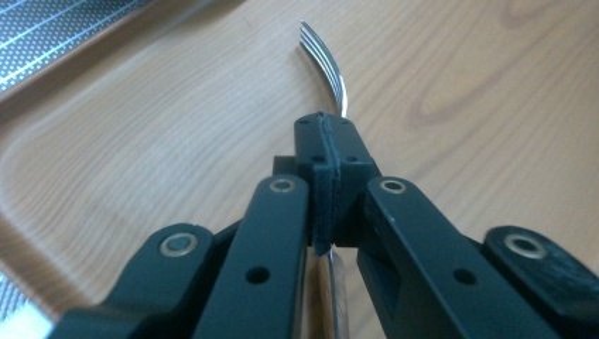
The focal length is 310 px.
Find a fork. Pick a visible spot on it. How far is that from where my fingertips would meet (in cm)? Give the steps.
Where the fingertips would meet: at (313, 156), depth ≈ 10.8 cm
Fork: at (325, 60), depth ≈ 15.3 cm
Forward = object depth - fingertip depth = 15.3 - 10.8 = 4.5 cm
Right of the fingertips ≈ 0.8 cm
Down from the fingertips ≈ -5.0 cm
Total distance = sqrt(forward^2 + right^2 + down^2) = sqrt(4.5^2 + 0.8^2 + (-5.0)^2) = 6.8 cm
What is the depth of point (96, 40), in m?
0.124
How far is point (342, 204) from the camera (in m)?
0.086
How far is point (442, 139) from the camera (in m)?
0.163
